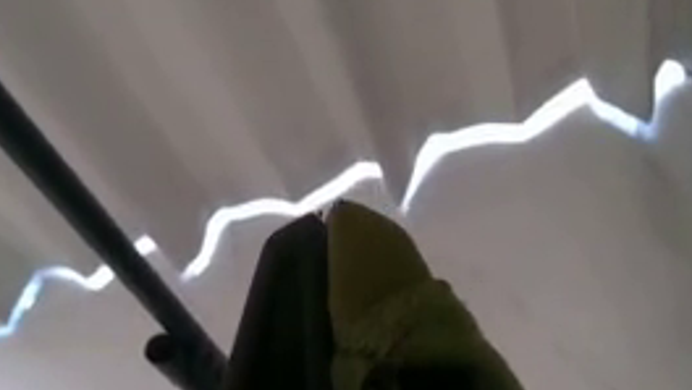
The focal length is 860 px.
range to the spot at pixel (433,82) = 141.5 centimetres
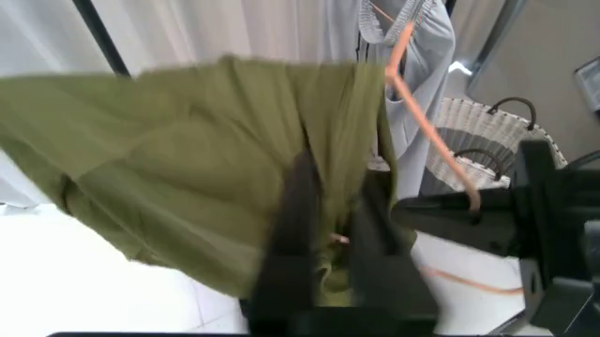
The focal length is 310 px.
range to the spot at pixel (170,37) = 112.9 centimetres
